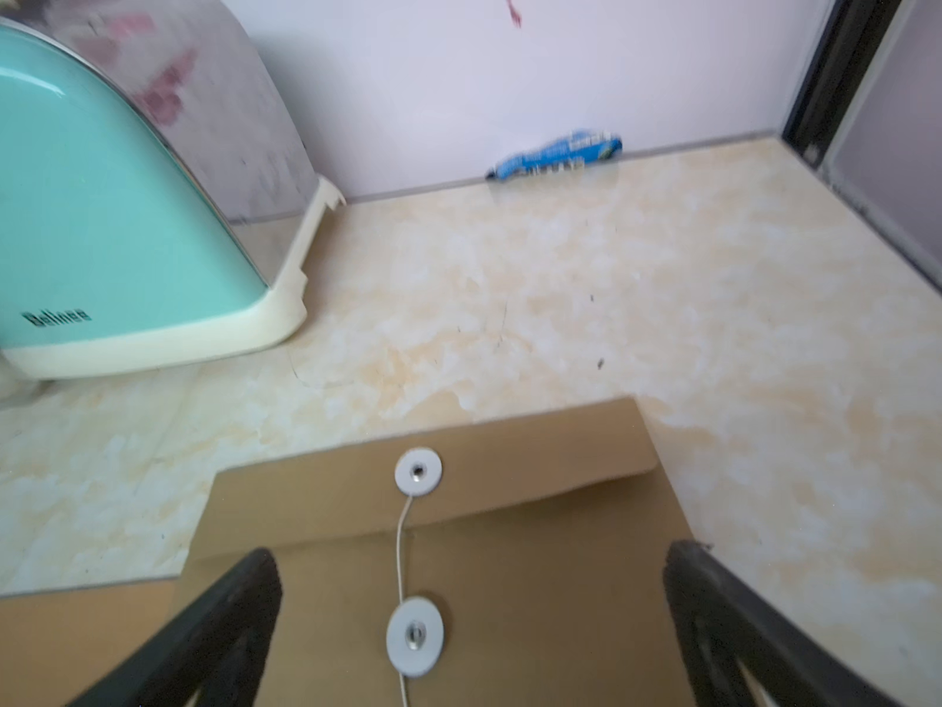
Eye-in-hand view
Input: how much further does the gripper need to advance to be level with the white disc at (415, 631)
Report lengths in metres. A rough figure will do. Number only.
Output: 0.03
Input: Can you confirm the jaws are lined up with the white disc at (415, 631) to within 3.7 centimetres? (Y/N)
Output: N
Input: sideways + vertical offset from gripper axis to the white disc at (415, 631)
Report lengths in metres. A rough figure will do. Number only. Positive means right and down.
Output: -0.02, 0.08
